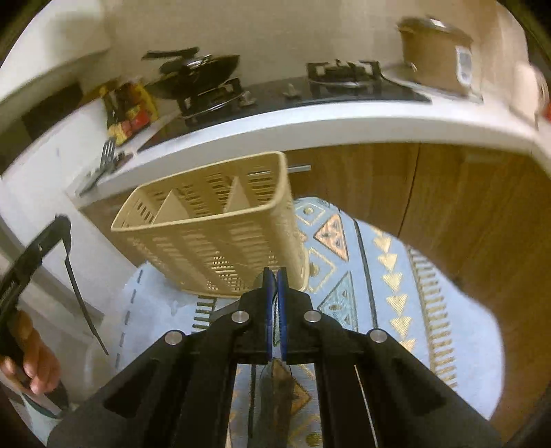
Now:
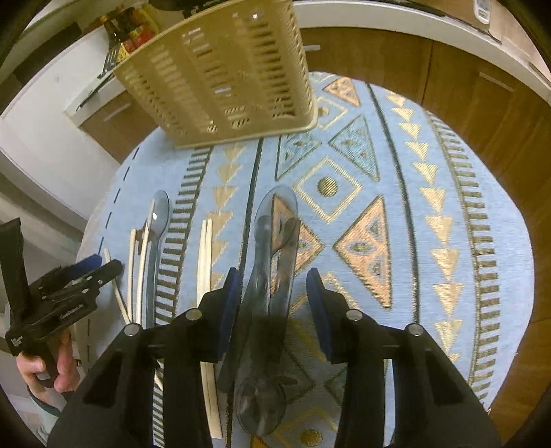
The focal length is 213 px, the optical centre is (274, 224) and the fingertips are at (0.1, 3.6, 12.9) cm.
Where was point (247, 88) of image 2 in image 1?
[244, 272]
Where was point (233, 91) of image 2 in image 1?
[231, 271]
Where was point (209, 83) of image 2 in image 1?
[209, 264]
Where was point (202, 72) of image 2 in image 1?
[202, 258]
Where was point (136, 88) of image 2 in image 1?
[139, 248]
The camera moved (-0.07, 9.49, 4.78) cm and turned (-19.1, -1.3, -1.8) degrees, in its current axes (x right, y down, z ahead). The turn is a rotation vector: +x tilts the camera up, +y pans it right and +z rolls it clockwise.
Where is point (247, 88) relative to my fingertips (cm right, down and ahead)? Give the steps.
Match in image 1: (244, 272)
Lens distortion: too large to triangulate
Estimated depth: about 15.6 cm
Right of the camera: about -2.3 cm
Down from the camera: about -11.8 cm
From the fingertips = (right, down, depth) - fingertips = (-2.3, -11.8, 15.6) - (0.1, 3.6, 12.9) = (-2.4, -15.4, 2.7) cm
Between the fingers? no
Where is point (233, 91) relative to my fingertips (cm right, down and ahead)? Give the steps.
Match in image 1: (231, 271)
Lens distortion: too large to triangulate
Estimated depth: about 15.9 cm
Right of the camera: about -3.6 cm
Down from the camera: about -11.8 cm
From the fingertips = (right, down, depth) - fingertips = (-3.6, -11.8, 15.9) - (0.1, 3.6, 12.9) = (-3.7, -15.4, 3.0) cm
Between the fingers? no
